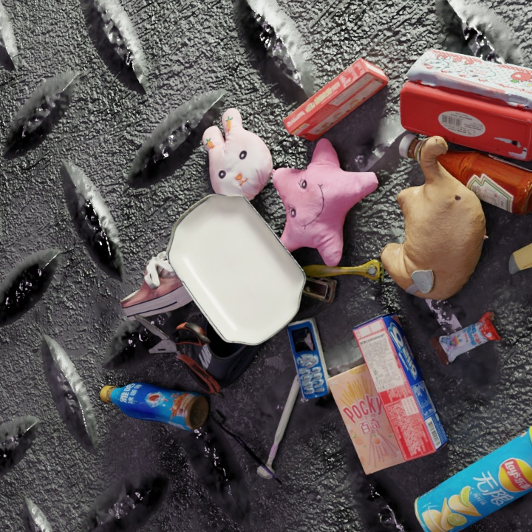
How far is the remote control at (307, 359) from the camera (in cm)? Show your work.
Edges: (300, 320), (317, 398)
Actual size across the view ~ 12.6 cm
Size in pixels = sqrt((317 - 300)**2 + (398 - 320)**2) = 80 px
Focal length ~ 680 px
Distance = focal length * actual size / size in pixels = 680 * 12.6 / 80 = 107.1 cm
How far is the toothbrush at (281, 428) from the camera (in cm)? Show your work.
Edges: (295, 376), (266, 479)
Actual size across the view ~ 17.5 cm
Size in pixels = sqrt((295 - 266)**2 + (479 - 376)**2) = 107 px
Distance = focal length * actual size / size in pixels = 680 * 17.5 / 107 = 111.2 cm
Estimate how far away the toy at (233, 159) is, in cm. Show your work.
Edges: (236, 108), (236, 195)
Actual size across the view ~ 14.3 cm
Size in pixels = 195 - 108 = 87 px
Distance = focal length * actual size / size in pixels = 680 * 14.3 / 87 = 111.8 cm
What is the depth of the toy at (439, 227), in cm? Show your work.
Edges: (445, 140), (400, 287)
Actual size across the view ~ 20.9 cm
Size in pixels = sqrt((445 - 400)**2 + (287 - 140)**2) = 154 px
Distance = focal length * actual size / size in pixels = 680 * 20.9 / 154 = 92.3 cm
